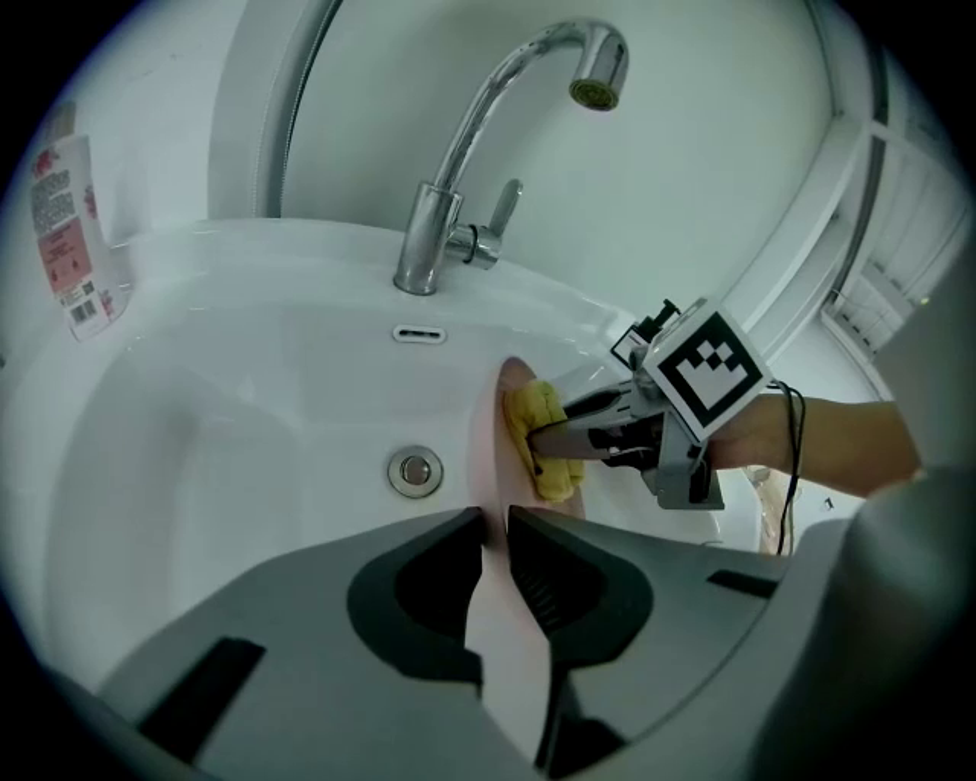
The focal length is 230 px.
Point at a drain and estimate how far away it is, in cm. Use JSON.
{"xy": [415, 470], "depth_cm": 25.1}
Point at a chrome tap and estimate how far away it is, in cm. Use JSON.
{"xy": [435, 234], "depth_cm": 18.7}
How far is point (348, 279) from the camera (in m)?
0.198
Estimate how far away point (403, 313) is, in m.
0.205
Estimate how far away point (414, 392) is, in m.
0.260
